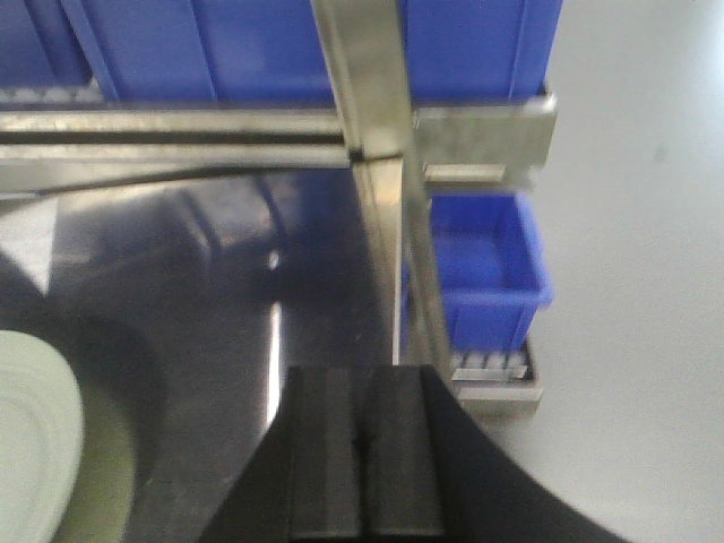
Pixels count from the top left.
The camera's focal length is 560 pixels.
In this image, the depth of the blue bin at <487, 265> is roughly one hundred seventeen centimetres.
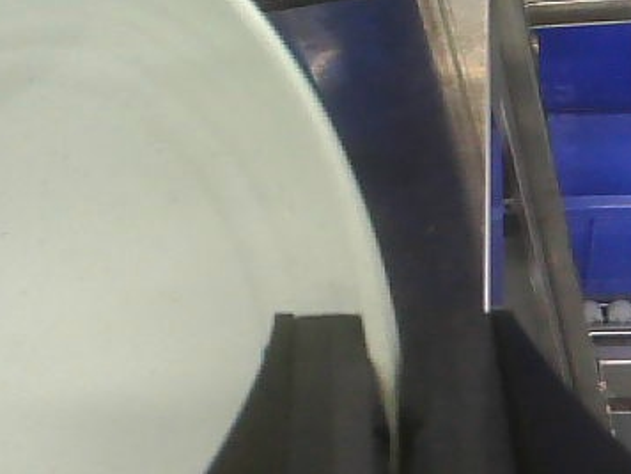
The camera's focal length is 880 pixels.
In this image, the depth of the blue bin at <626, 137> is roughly one hundred sixteen centimetres.
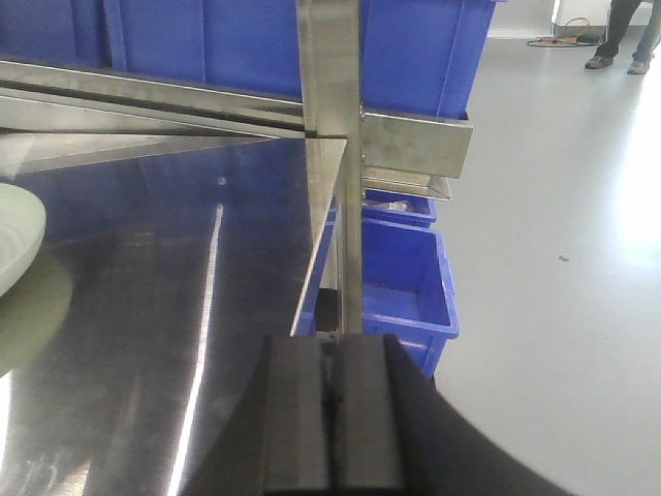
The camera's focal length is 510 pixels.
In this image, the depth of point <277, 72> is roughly sixty-one centimetres.
